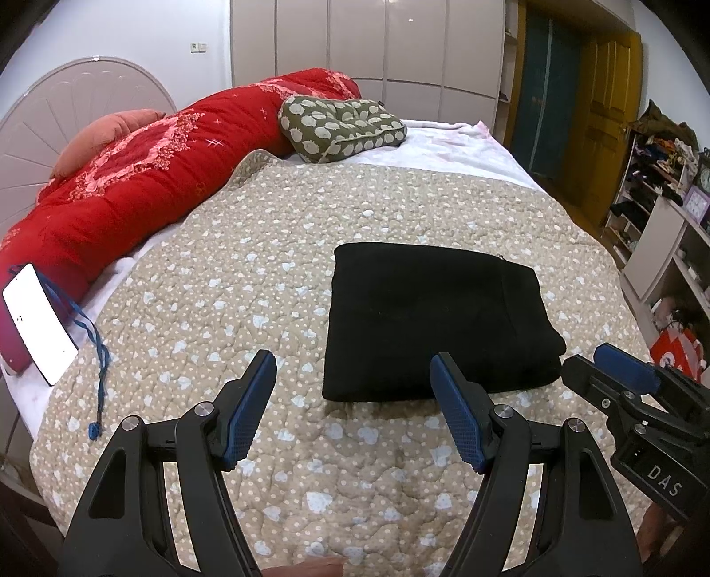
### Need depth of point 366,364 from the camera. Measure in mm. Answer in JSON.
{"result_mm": 186}

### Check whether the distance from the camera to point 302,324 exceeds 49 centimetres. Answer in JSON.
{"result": false}

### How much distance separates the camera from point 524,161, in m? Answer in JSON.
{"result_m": 2.453}

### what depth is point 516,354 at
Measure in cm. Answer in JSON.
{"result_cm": 18.5}

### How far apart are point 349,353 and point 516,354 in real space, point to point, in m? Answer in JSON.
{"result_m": 0.134}

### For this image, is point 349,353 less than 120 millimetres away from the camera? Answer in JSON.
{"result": false}

